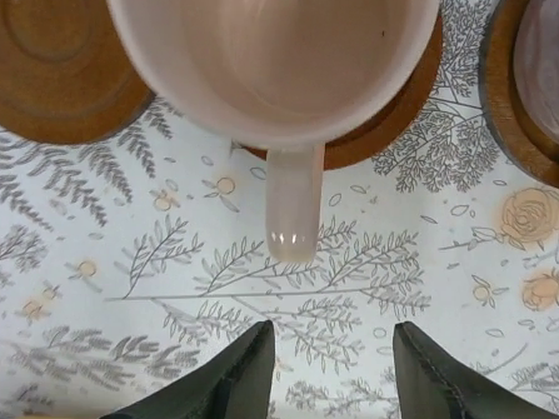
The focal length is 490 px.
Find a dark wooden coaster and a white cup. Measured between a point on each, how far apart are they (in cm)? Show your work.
Dark wooden coaster: pixel (385, 128), depth ~ 21.4 cm
White cup: pixel (279, 59), depth ~ 21.1 cm
Difference across the image ~ 5.5 cm
Depth difference = 21.4 - 21.1 = 0.3 cm
Straight-line distance = sqrt(difference across the image**2 + depth difference**2) = sqrt(5.5**2 + 0.3**2) = 5.5 cm
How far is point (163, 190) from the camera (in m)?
0.239
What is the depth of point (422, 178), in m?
0.230
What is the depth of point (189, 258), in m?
0.249
